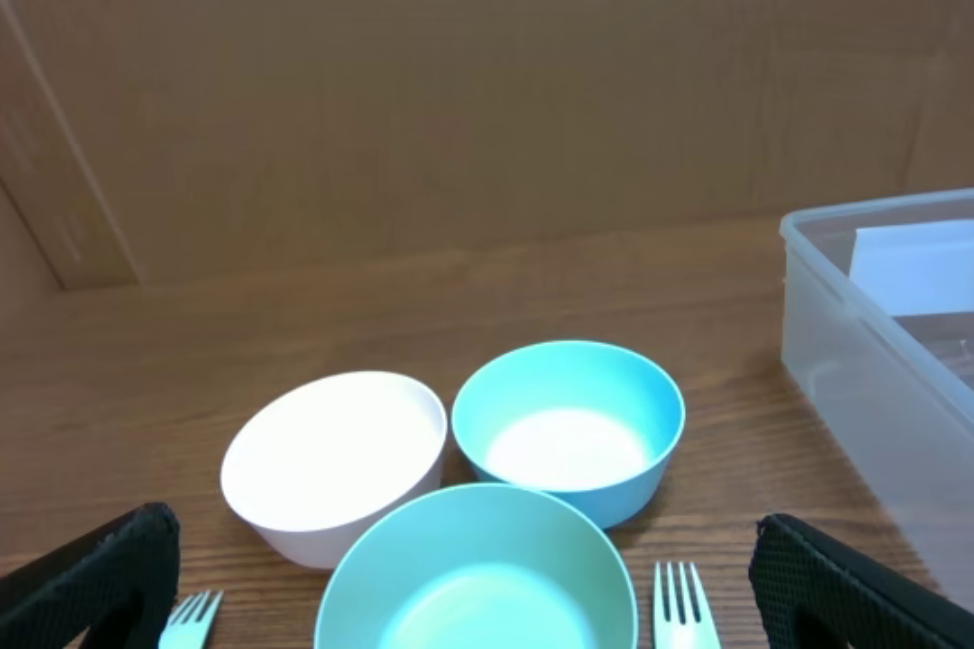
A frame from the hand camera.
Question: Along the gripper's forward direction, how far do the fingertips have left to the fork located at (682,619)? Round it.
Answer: 10 centimetres from the fingertips.

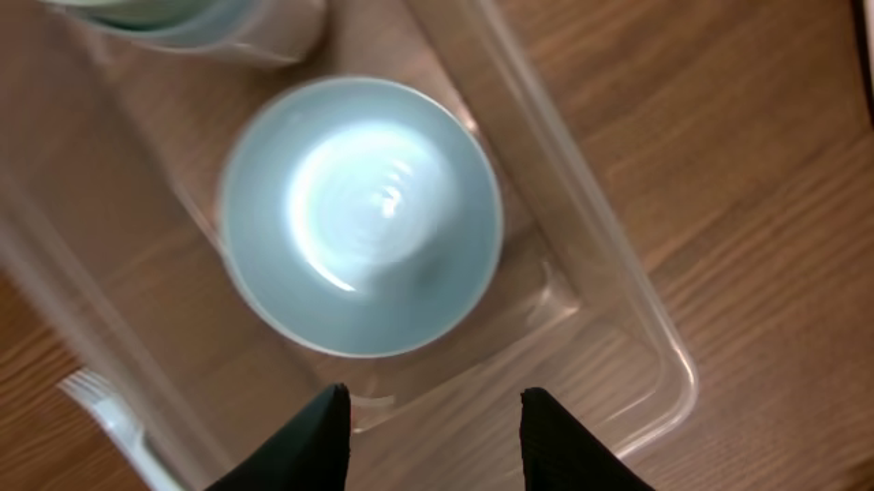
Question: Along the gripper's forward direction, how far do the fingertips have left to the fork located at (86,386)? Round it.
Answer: 13 centimetres from the fingertips.

